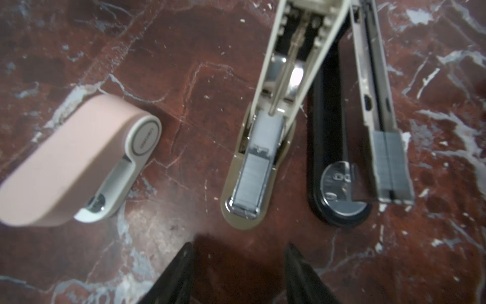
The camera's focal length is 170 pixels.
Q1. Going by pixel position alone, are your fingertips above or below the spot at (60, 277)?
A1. Above.

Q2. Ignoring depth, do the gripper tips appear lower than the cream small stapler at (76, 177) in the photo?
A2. Yes.

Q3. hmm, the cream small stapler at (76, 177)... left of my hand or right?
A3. Left.

